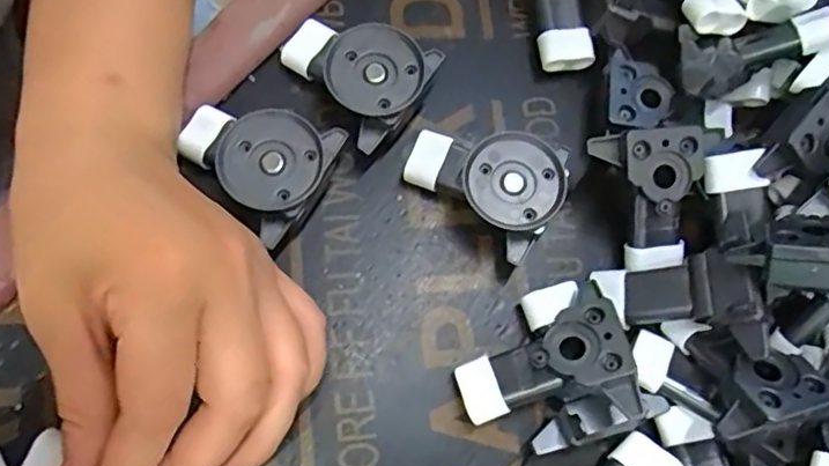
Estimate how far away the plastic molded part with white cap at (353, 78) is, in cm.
29.1
